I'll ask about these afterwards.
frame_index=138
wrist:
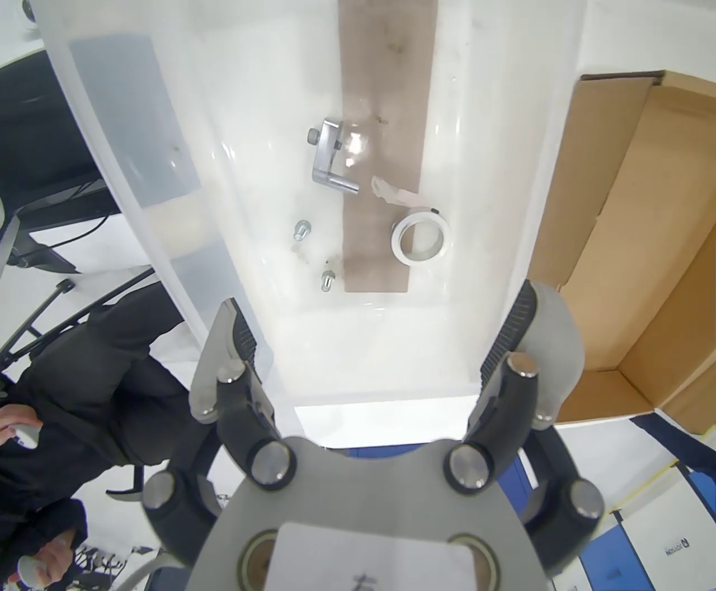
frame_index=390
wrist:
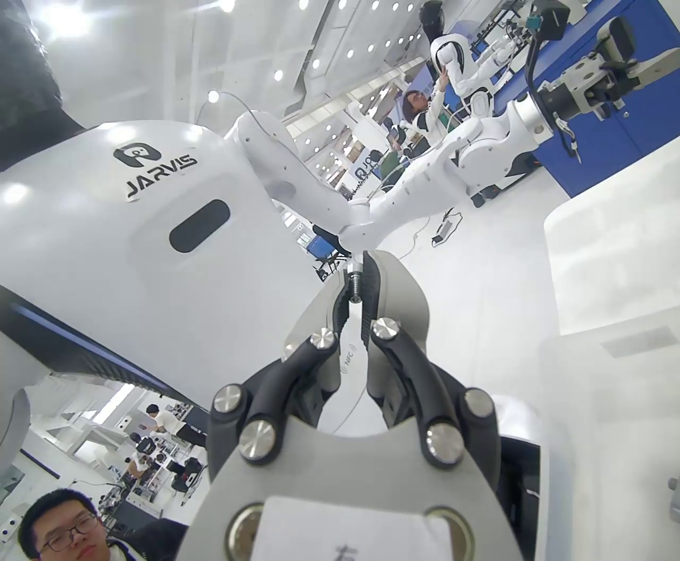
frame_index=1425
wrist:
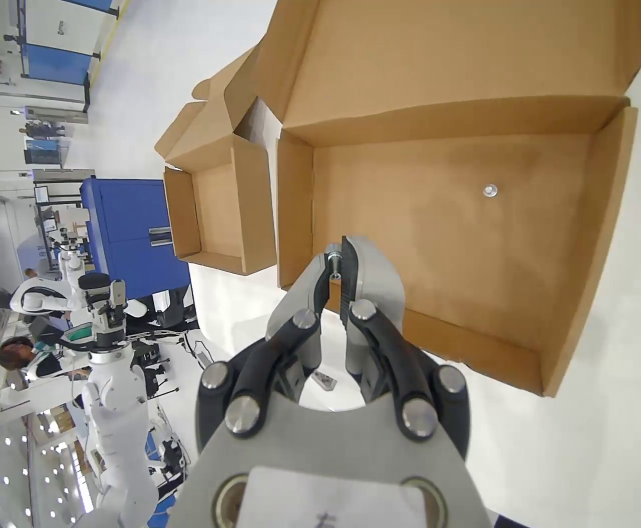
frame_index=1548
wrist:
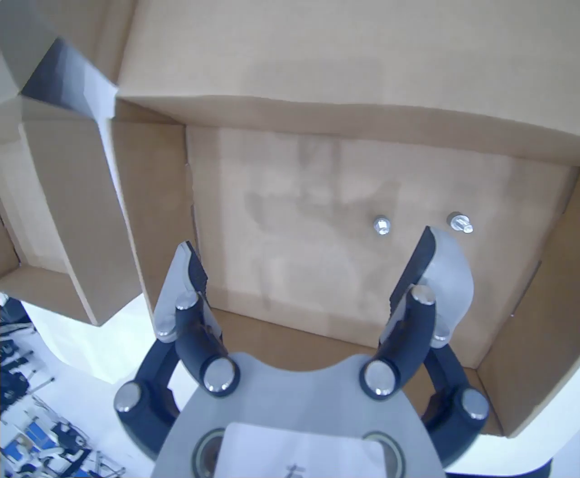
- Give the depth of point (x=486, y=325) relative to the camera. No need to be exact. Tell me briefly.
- I'd estimate 19 centimetres.
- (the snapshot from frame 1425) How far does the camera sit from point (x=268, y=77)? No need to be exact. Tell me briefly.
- 28 centimetres.
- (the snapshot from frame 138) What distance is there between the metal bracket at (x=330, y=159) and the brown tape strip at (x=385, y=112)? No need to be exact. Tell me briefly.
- About 5 centimetres apart.
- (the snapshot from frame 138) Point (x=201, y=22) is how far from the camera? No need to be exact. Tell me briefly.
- That's 15 centimetres.
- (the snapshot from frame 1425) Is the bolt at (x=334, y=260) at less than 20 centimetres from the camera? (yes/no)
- yes
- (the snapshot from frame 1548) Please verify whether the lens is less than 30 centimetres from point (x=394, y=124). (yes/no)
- yes
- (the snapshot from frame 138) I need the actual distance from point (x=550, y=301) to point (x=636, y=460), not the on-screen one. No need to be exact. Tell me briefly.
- Somewhere around 370 centimetres.
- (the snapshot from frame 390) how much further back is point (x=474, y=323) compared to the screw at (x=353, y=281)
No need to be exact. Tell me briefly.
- 151 centimetres, approximately.
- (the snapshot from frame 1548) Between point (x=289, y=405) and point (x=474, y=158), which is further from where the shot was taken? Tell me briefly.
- Point (x=474, y=158), it's more distant.
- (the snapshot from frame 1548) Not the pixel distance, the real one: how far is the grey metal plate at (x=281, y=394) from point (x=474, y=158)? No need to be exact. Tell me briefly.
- Roughly 19 centimetres.
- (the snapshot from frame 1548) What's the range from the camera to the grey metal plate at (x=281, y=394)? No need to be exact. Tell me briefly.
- I'd estimate 5 centimetres.
